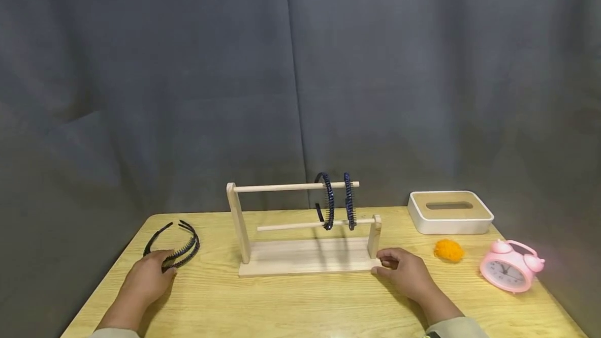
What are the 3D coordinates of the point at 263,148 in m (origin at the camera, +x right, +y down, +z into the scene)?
(-0.094, -0.057, 0.653)

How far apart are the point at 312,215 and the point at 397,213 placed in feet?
0.806

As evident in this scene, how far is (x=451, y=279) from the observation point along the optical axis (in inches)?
22.30

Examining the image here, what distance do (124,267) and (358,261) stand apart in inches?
22.51

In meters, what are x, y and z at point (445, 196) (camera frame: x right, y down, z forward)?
(0.395, 0.083, 0.695)

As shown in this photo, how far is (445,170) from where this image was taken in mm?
659

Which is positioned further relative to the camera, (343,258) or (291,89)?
(343,258)

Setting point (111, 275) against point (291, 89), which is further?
point (111, 275)

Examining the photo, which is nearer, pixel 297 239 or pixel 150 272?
pixel 150 272

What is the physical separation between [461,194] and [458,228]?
11.0 cm

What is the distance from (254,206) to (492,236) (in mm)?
649

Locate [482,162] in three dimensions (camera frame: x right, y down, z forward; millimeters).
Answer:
(446, -19, 620)

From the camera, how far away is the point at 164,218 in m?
0.783

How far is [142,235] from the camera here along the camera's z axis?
72.1 centimetres

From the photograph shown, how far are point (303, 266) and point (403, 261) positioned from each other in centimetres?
22.4

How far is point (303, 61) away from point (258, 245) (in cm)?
49.5

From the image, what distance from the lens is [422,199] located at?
702 millimetres

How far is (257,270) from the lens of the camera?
24.05 inches

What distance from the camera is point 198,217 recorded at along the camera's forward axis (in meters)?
0.777

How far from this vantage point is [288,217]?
0.769 metres

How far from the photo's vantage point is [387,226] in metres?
0.713
